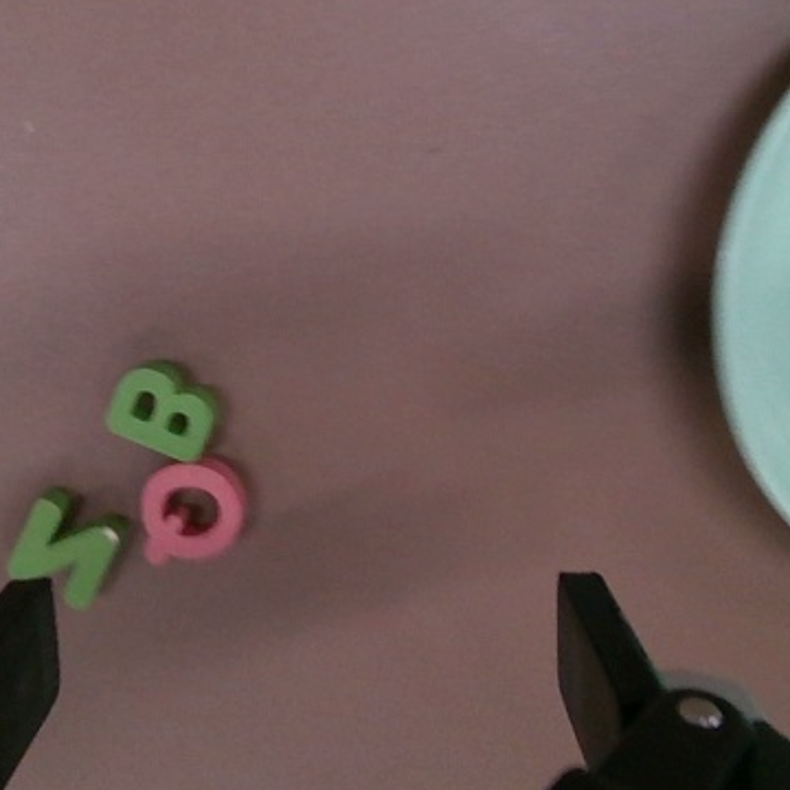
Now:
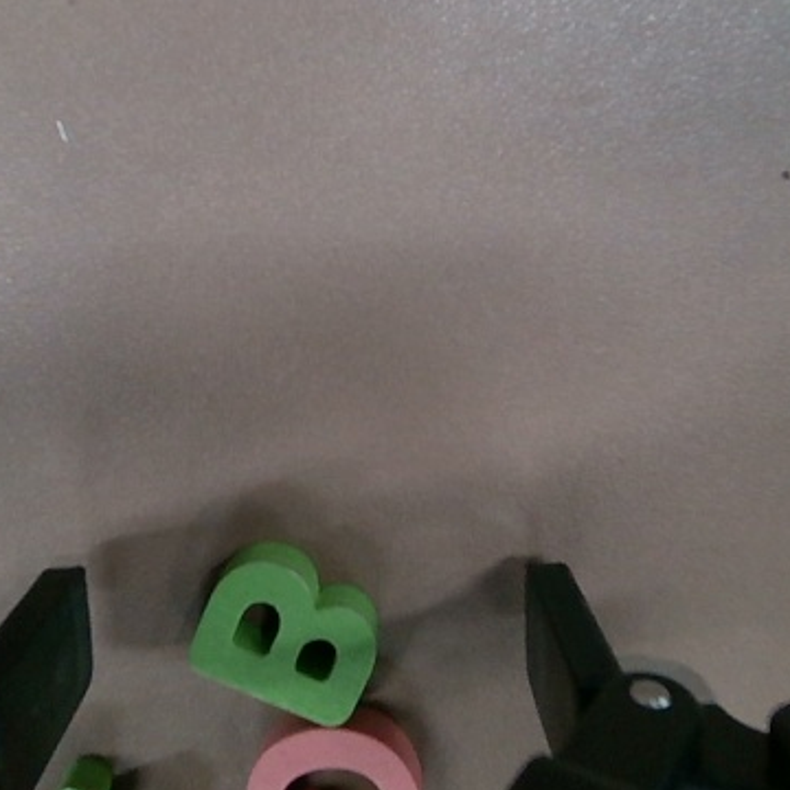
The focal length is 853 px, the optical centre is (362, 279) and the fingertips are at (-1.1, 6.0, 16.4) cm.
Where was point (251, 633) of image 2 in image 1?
[140, 409]
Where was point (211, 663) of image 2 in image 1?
[119, 427]
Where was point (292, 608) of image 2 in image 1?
[163, 394]
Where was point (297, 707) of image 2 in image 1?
[166, 451]
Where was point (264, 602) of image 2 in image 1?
[147, 391]
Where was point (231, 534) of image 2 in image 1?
[131, 355]
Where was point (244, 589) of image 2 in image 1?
[136, 383]
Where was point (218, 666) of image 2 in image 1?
[123, 428]
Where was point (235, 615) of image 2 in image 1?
[131, 399]
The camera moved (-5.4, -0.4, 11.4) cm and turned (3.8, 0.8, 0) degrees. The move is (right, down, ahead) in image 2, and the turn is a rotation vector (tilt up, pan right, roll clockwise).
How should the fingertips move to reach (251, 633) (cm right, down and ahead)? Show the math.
Match in image 1: (140, 409)
Lens distortion: small
Without the rotation = (140, 409) rotated by (-3.8, -0.8, 0) degrees = (124, 468)
Parallax in y = 468 − 633 = -165 px
Pixels from centre = 468 − 279 = 189 px
Depth = (focal length × move down − pixels from centre × move ahead) / parallax = (853 × (-0.4) − 189 × 11.4) / (-165) = (-341.2 − 2154.6) / (-165) = -2495.8 / (-165) = 15.1 cm
Right of the camera = (x − centre x) × depth / focal length = (251 − 362) × 15.1 / 853 = -2.0 cm
Down from the camera = (y − centre y) × depth / focal length = (633 − 279) × 15.1 / 853 = 6.3 cm
Offset = (right, down, depth) − fingertips = (-2.0, 6.3, 15.1) − (-1.1, 6.0, 16.4) = (-0.9, 0.3, -1.3) cm
Between the fingers? yes
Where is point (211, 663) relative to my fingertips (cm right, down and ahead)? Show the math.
Match in image 1: (119, 427)
Lens distortion: small
Without the rotation = (119, 427) rotated by (-3.8, -0.8, 0) degrees = (103, 487)
Parallax in y = 487 − 663 = -176 px
Pixels from centre = 487 − 279 = 208 px
Depth = (focal length × move down − pixels from centre × move ahead) / parallax = (853 × (-0.4) − 208 × 11.4) / (-176) = (-341.2 − 2371.2) / (-176) = -2712.4 / (-176) = 15.4 cm
Right of the camera = (x − centre x) × depth / focal length = (211 − 362) × 15.4 / 853 = -2.7 cm
Down from the camera = (y − centre y) × depth / focal length = (663 − 279) × 15.4 / 853 = 6.9 cm
Offset = (right, down, depth) − fingertips = (-2.7, 6.9, 15.4) − (-1.1, 6.0, 16.4) = (-1.6, 0.9, -1.0) cm
Between the fingers? yes
